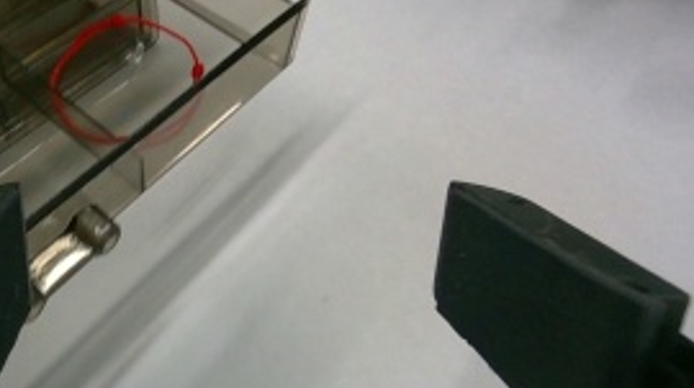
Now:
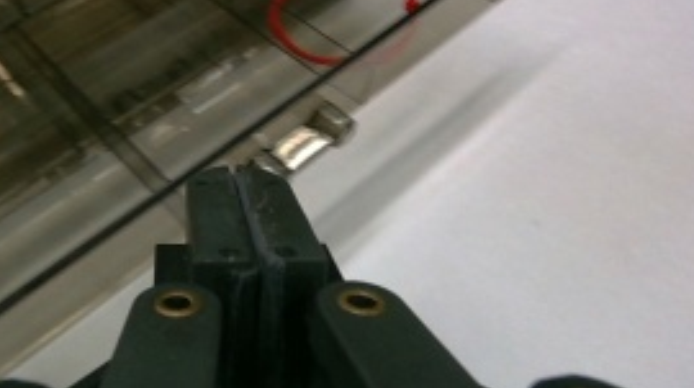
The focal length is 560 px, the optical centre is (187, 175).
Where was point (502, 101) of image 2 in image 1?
[299, 163]
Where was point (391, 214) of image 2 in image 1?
[185, 300]
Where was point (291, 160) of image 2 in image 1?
[42, 282]
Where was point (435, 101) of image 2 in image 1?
[235, 165]
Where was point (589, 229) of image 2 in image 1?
[373, 302]
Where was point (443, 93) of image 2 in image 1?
[243, 156]
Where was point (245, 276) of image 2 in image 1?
on the gripper
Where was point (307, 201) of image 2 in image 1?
[98, 290]
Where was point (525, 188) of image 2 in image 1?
[317, 260]
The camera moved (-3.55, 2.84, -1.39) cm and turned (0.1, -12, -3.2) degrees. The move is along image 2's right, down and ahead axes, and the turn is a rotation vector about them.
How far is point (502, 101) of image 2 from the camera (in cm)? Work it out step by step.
Match in image 1: (299, 163)
Lens distortion: small
Corrected for the turn = (299, 163) rotated by (-0.1, 12, 3.2) degrees = (429, 173)
Parallax in x = 429 - 502 = -73 px
Pixels from centre = 429 - 187 = 242 px
Depth = (focal length · move right - pixels from centre · move ahead) / parallax = (560 · (-3.55) - 242 · (-1.39)) / (-73) = (-1988 - (-336.38)) / (-73) = -1651.62 / (-73) = 22.6 cm
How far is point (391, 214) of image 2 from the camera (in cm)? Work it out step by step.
Match in image 1: (185, 300)
Lens distortion: small
Corrected for the turn = (185, 300) rotated by (-0.1, 12, 3.2) degrees = (297, 307)
Parallax in x = 297 - 391 = -94 px
Pixels from centre = 297 - 187 = 110 px
Depth = (focal length · move right - pixels from centre · move ahead) / parallax = (560 · (-3.55) - 110 · (-1.39)) / (-94) = (-1988 - (-152.9)) / (-94) = -1835.1 / (-94) = 19.5 cm
